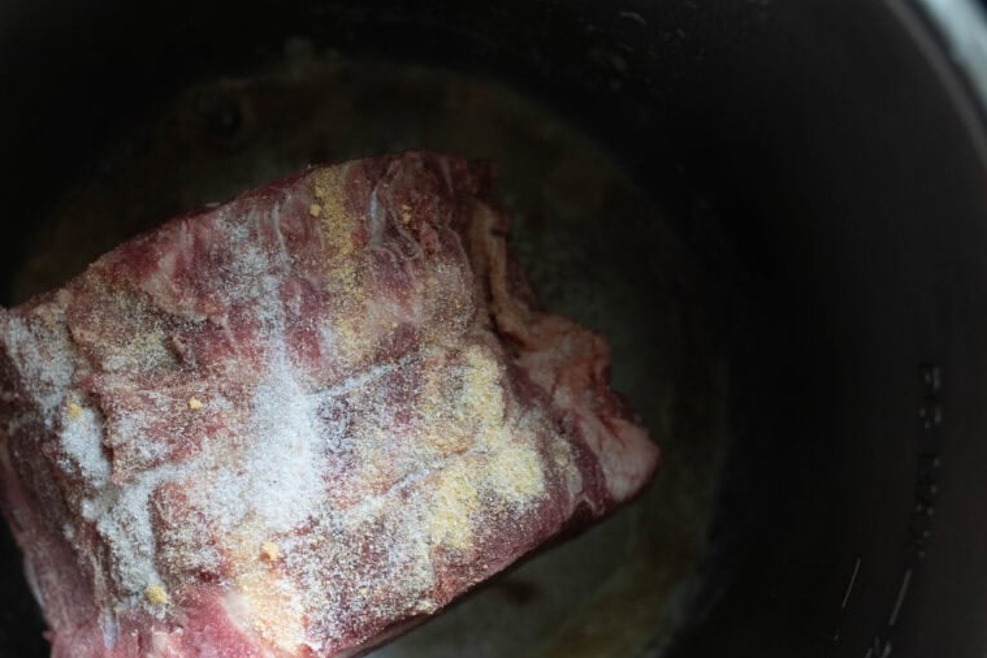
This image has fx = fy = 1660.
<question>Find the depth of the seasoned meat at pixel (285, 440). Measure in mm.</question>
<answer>403 millimetres</answer>
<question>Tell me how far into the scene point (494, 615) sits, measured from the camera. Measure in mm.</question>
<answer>488 millimetres</answer>
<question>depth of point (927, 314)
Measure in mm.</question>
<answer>395 millimetres</answer>
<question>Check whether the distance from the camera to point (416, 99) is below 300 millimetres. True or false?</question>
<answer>false</answer>
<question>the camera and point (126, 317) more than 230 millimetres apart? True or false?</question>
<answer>true</answer>
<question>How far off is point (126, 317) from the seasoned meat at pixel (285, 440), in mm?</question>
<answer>49 millimetres</answer>
